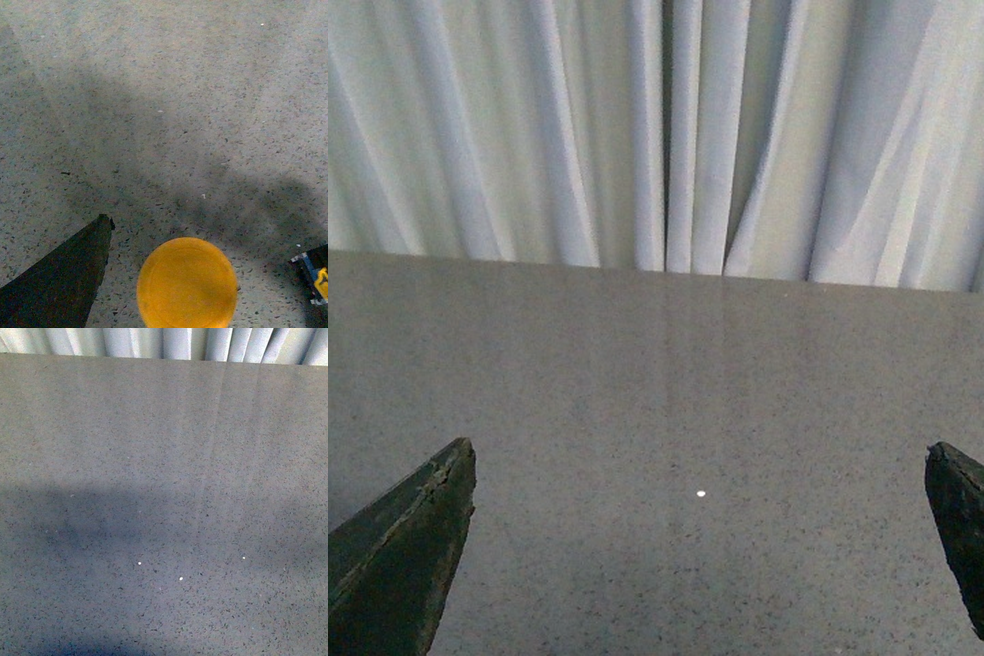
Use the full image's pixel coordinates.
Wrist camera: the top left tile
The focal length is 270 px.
Question: Do you need to move left to be aligned with the yellow button at (x=186, y=283)?
[A] Yes
[B] No
Answer: [A] Yes

Question: In the robot's wrist image, does the tool tip move up or down to aim at the yellow button at (x=186, y=283)?
[A] up
[B] down
Answer: [B] down

